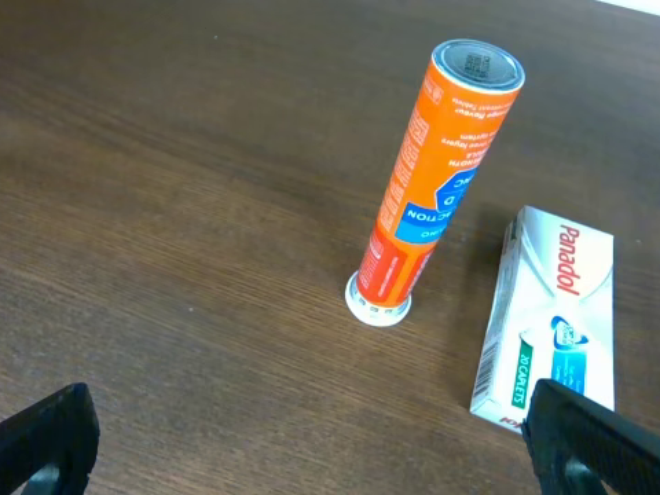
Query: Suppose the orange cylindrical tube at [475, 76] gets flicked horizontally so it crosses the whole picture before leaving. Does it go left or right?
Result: left
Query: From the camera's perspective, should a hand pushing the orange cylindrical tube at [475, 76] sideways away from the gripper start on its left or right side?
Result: left
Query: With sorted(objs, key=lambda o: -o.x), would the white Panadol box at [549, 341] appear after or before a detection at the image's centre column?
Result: before
